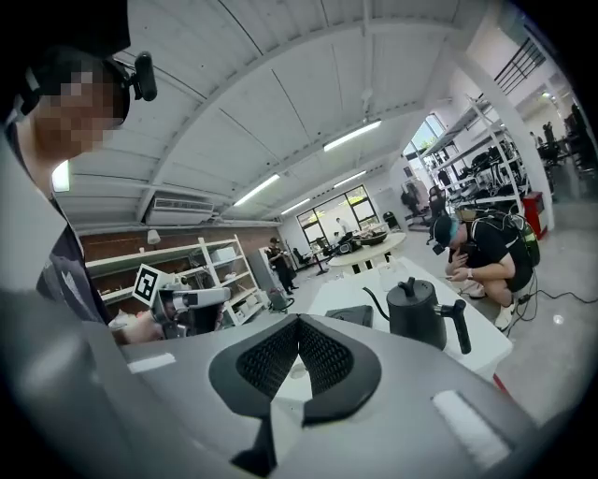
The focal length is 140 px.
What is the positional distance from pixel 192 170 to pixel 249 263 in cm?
307.8

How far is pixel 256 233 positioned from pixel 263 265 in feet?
5.301

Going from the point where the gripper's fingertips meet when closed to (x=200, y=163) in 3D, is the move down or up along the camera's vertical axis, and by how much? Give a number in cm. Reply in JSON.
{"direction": "up", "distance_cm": 132.8}

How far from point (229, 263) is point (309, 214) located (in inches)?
130.91

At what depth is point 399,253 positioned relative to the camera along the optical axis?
3.051 metres

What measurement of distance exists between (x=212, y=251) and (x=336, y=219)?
4169mm

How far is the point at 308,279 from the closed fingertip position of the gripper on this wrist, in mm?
4522

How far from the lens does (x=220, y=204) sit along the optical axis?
326.0 centimetres

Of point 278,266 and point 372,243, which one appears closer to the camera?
point 372,243

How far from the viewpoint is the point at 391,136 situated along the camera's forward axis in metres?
2.933

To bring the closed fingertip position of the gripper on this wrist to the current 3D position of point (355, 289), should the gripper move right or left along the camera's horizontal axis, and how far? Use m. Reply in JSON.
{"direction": "right", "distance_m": 0.308}

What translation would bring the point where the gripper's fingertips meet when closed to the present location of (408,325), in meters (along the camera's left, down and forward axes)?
(-0.212, 0.098, 0.098)

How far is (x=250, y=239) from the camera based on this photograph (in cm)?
480.4

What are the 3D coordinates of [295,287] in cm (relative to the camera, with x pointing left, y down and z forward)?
(10.6, 127.3, 406.1)

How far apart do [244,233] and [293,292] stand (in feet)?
8.434

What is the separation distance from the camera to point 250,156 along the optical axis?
220.7cm

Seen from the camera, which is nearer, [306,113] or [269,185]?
[306,113]

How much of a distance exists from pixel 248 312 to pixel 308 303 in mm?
1352

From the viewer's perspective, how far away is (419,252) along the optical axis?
8.197 ft

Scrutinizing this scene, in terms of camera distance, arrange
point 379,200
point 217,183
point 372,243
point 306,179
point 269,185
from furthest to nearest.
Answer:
1. point 379,200
2. point 306,179
3. point 269,185
4. point 217,183
5. point 372,243

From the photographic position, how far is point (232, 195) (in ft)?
10.275

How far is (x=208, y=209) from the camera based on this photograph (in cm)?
271.4

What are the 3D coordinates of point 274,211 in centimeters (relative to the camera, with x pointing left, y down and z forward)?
(91.5, -118.6, 503.5)

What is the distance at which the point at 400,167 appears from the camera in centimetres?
450.0

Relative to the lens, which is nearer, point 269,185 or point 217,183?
point 217,183

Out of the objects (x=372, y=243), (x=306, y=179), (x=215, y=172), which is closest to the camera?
(x=372, y=243)

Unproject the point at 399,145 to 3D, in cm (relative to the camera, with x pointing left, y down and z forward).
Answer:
(-309.4, -306.1, 330.1)
